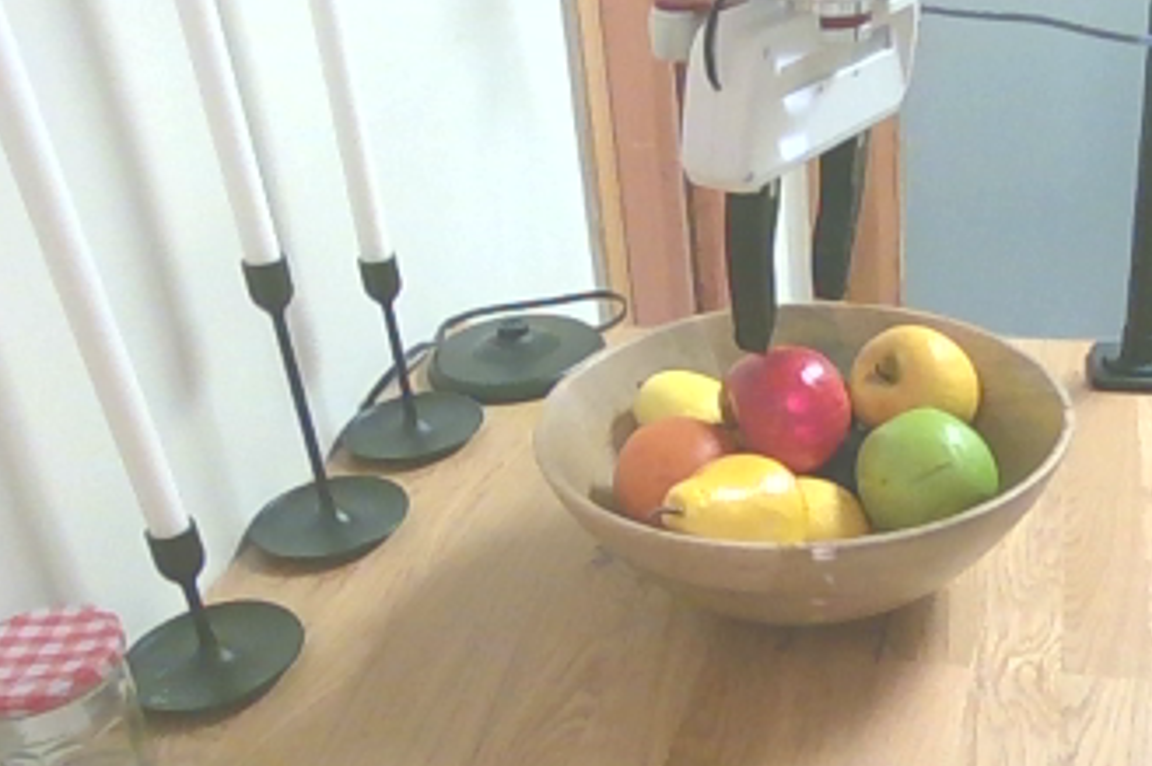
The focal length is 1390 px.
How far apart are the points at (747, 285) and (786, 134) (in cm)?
8.3
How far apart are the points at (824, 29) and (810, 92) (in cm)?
3.0
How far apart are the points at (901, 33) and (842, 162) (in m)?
0.076
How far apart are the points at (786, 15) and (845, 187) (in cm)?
14.4
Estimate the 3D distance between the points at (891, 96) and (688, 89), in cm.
17.5
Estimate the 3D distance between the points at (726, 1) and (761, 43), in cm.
2.4
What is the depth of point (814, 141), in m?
0.688
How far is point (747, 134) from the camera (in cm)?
62.4
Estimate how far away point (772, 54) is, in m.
0.625
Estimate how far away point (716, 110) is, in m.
0.623
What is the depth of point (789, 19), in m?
0.634
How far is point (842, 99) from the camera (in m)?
0.706
